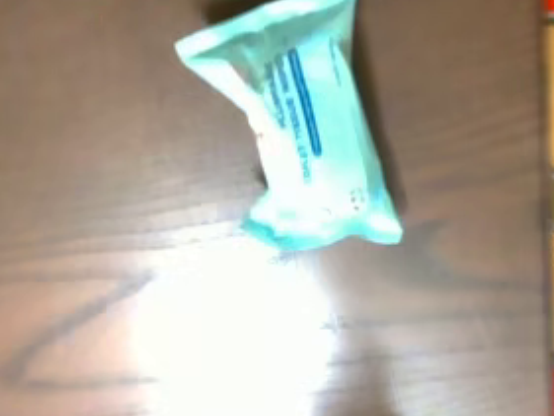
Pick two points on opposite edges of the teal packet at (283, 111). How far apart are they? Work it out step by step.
True span ≈ 12.2 cm
Endpoints: (263, 5), (309, 249)
Span in pixels = √((309 − 263)² + (249 − 5)²) = 248 px
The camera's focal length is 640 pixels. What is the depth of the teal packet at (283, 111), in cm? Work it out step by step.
Distance = focal length × true span ÷ span in pixels = 640 × 12.2 ÷ 248 = 31.5 cm
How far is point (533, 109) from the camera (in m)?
0.329
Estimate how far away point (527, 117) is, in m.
0.330
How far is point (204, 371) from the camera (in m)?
0.361
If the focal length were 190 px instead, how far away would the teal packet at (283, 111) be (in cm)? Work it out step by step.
Distance = focal length × true span ÷ span in pixels = 190 × 12.2 ÷ 248 = 9.3 cm
